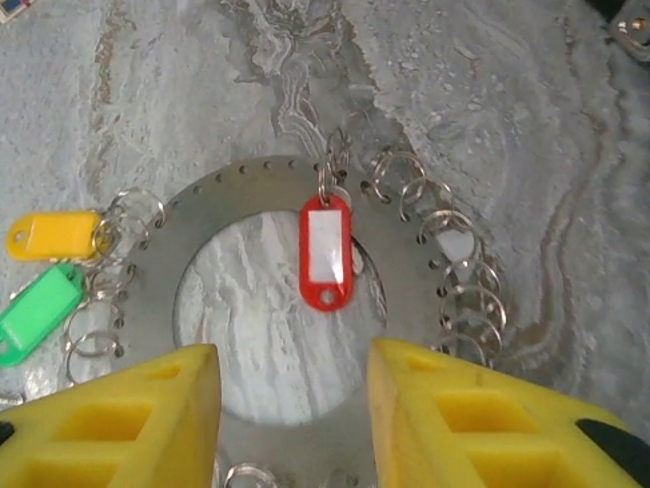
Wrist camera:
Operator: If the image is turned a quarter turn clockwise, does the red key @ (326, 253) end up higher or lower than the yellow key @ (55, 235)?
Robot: lower
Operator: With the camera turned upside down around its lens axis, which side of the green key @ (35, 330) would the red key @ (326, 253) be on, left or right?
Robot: left
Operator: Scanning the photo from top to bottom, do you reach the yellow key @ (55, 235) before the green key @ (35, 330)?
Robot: yes
